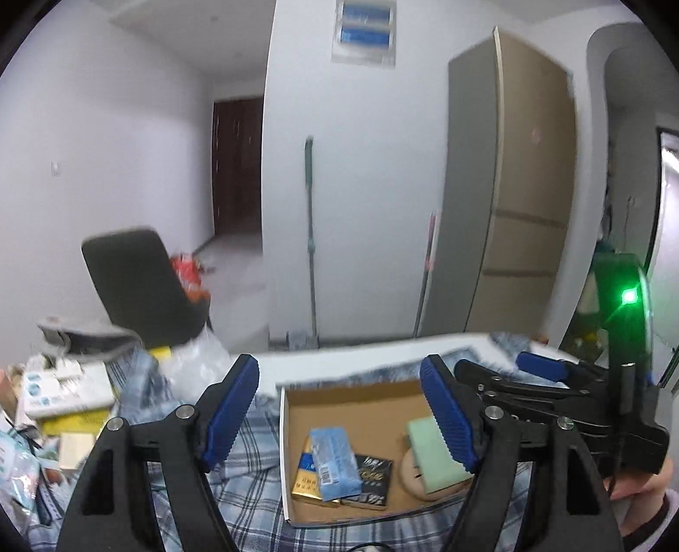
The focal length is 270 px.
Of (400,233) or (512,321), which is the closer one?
(512,321)

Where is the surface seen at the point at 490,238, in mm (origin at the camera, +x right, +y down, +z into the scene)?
(598, -155, 936)

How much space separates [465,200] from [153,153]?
261.8cm

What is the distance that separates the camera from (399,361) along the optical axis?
1.497 feet

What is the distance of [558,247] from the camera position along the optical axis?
3.171 feet

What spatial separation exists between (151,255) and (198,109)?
10.332 ft

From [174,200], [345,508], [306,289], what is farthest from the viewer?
[174,200]

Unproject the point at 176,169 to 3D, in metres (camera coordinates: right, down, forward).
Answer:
(-1.825, -1.210, 2.431)

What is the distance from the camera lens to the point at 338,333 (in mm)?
1579

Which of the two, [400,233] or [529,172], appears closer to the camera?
[529,172]

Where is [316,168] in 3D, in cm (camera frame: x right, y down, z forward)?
(-11.1, -52.4, 123.1)

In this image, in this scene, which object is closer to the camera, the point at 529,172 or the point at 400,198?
the point at 529,172

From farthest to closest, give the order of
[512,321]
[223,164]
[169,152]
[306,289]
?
[223,164]
[169,152]
[306,289]
[512,321]

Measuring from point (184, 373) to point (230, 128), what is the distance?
13.145ft

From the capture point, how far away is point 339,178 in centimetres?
126.0

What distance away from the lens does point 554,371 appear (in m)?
0.163

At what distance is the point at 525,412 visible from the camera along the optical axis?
10.0 cm

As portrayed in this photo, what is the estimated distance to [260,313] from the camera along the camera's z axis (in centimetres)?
200.2

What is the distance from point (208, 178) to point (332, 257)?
3.067 meters

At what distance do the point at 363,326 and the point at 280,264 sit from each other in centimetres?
61.2

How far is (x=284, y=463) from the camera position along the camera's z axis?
8.82 inches

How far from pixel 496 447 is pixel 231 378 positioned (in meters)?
0.100

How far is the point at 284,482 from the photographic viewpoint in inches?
7.87
